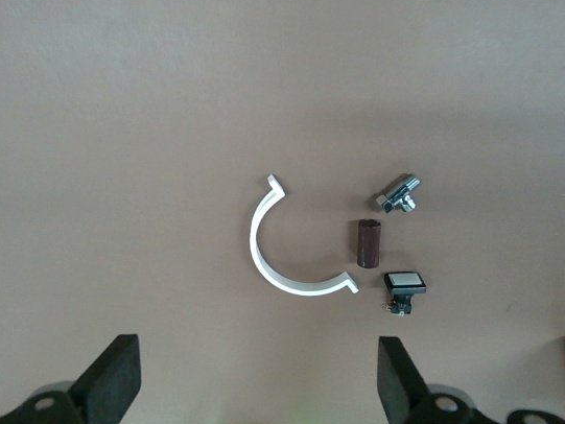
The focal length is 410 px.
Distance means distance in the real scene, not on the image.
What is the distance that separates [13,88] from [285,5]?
0.338m

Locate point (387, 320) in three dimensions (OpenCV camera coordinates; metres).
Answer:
(0.157, 0.161, 0.603)

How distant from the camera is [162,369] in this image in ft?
2.022

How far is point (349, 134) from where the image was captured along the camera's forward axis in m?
0.510

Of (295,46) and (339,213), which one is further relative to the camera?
(339,213)

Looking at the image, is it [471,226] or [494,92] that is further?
[471,226]

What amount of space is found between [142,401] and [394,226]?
47.1 centimetres

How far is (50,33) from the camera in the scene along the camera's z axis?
1.509ft

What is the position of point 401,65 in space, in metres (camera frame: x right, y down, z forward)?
(0.144, -0.178, 0.485)

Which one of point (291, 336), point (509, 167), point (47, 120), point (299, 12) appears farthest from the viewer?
point (291, 336)

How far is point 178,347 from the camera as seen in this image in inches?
23.78

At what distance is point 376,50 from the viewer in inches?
18.86

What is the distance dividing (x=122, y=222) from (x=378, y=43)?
15.60 inches

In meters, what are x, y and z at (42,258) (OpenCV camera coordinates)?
(-0.328, 0.063, 0.551)

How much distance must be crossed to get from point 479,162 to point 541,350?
336mm

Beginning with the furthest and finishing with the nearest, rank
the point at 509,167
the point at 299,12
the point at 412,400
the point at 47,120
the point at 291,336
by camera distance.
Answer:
the point at 291,336 → the point at 509,167 → the point at 47,120 → the point at 299,12 → the point at 412,400

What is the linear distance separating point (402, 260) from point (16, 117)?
1.752 feet

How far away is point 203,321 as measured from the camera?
1.941 ft

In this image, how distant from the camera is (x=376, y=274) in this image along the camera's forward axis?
22.71 inches

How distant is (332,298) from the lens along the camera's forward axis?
58.6 cm

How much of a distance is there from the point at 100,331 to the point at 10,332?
12.9cm

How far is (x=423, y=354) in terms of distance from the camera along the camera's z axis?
2.054ft

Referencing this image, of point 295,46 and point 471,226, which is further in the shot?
point 471,226
